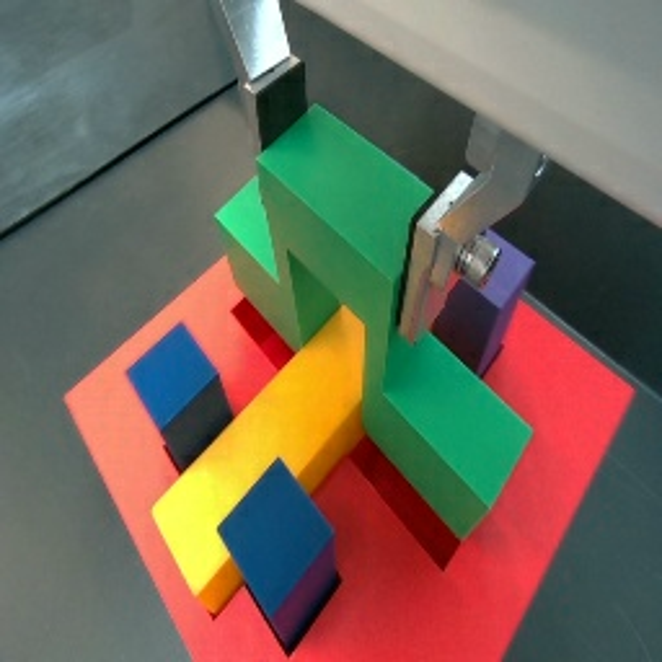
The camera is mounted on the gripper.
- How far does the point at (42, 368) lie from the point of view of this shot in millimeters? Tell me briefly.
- It's roughly 306 millimetres from the lens.
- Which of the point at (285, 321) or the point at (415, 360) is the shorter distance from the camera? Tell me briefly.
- That's the point at (415, 360).
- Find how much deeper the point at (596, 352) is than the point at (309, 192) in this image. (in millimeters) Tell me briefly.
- by 154 millimetres
